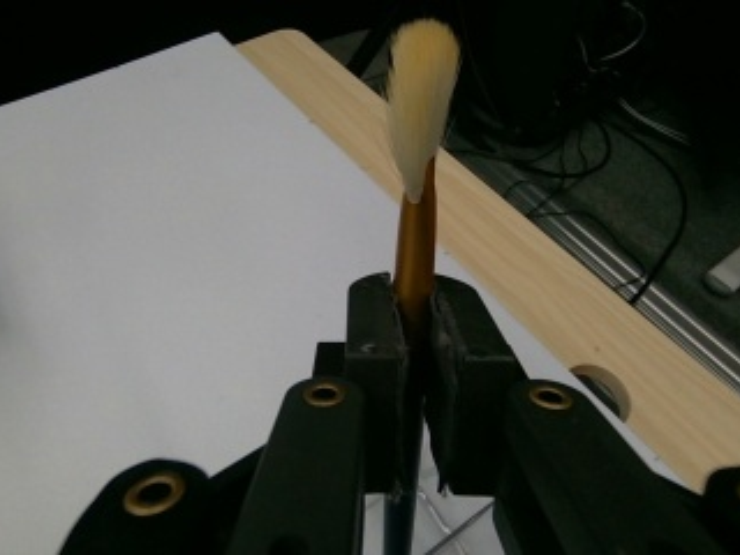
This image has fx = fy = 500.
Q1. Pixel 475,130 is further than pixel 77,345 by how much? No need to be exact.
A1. 117 centimetres

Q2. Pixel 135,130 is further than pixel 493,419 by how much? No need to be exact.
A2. 41 centimetres

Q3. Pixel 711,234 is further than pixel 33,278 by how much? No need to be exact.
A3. 91 centimetres

